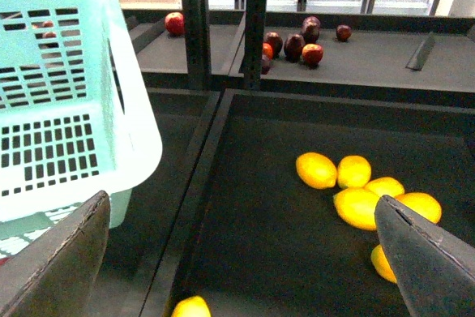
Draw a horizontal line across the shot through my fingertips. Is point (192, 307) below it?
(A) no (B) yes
B

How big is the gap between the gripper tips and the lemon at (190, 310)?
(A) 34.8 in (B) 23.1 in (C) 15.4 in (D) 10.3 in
C

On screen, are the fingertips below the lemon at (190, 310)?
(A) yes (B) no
B

